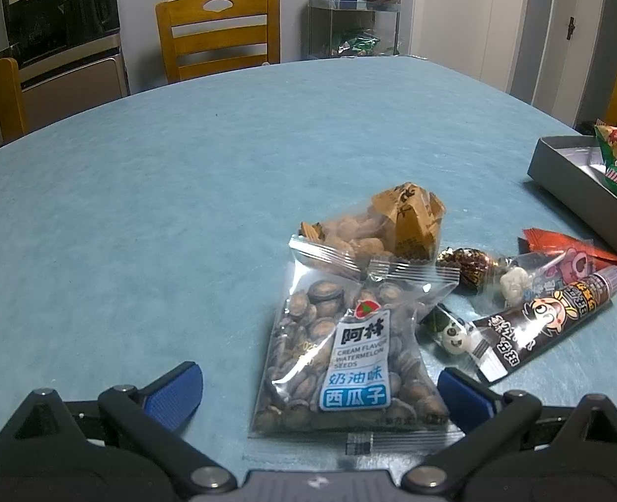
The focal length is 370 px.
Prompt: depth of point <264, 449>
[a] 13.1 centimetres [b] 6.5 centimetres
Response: [a] 13.1 centimetres

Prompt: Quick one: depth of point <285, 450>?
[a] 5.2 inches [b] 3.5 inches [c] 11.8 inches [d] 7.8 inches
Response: [a] 5.2 inches

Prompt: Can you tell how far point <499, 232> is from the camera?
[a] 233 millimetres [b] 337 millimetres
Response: [a] 233 millimetres

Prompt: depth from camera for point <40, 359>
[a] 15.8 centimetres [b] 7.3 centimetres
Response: [a] 15.8 centimetres

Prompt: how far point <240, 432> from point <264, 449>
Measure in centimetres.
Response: 1.3 centimetres

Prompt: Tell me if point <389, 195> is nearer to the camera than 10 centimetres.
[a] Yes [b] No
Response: [b] No

